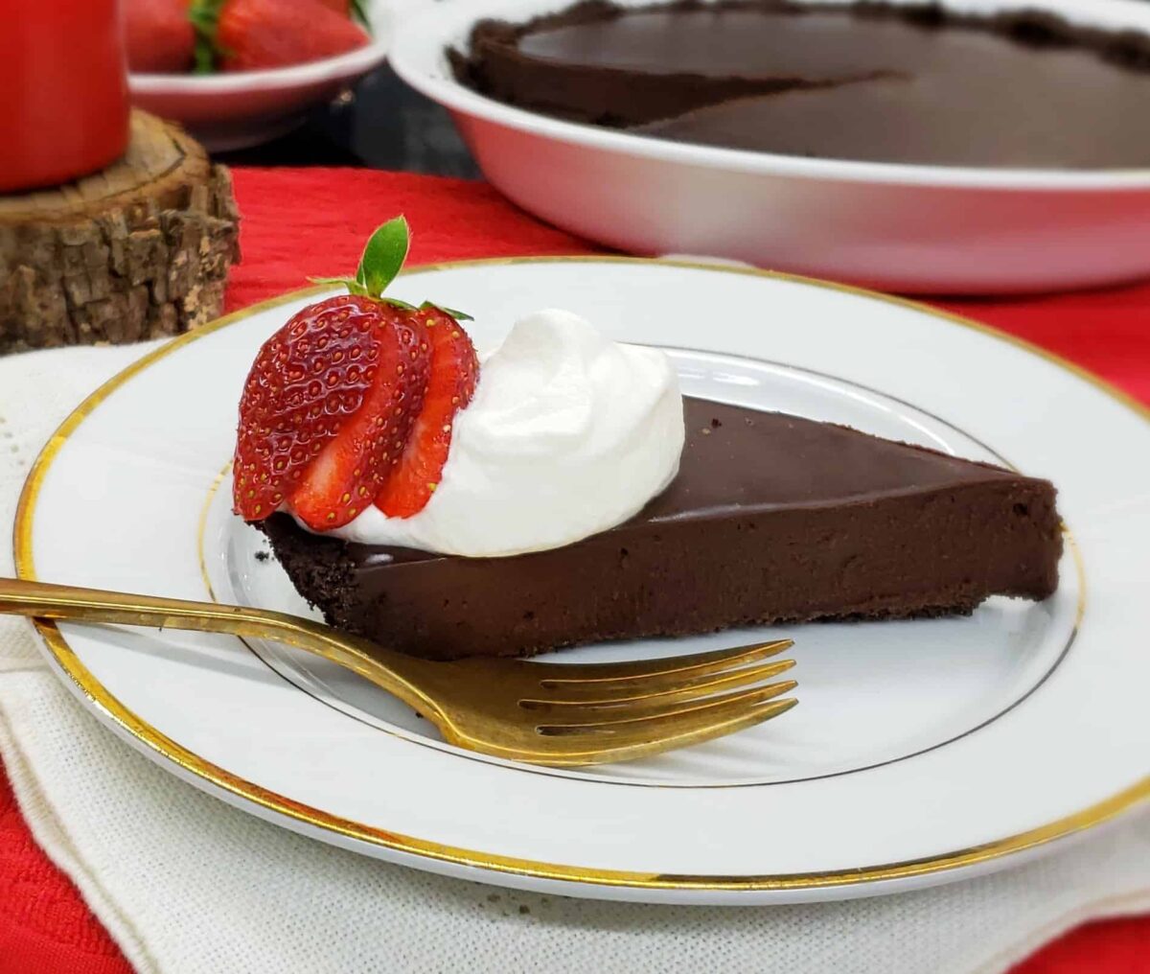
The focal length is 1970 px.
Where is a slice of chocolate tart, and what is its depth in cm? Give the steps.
Position in the image: (714, 547)
Edge pixels: (300, 593), (1053, 507)
Size in the image = √((1053 - 300)² + (593 - 507)²) = 758 px
True size ≈ 11.3 cm
Distance = focal length × true size / size in the image = 1970 × 11.3 / 758 = 29.4 cm
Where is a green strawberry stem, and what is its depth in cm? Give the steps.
Position in the image: (384, 266)
Edge pixels: (362, 255), (471, 318)
Size in the image = √((471 - 362)² + (318 - 255)²) = 126 px
True size ≈ 1.7 cm
Distance = focal length × true size / size in the image = 1970 × 1.7 / 126 = 26.6 cm
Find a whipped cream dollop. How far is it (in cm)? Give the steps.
Position in the image: (547, 445)
Edge pixels: (361, 542), (668, 362)
Size in the image = √((668 - 361)² + (542 - 362)²) = 356 px
True size ≈ 4.9 cm
Distance = focal length × true size / size in the image = 1970 × 4.9 / 356 = 27.1 cm
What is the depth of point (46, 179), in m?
0.36
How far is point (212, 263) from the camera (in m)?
0.37
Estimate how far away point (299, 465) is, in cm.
26.4
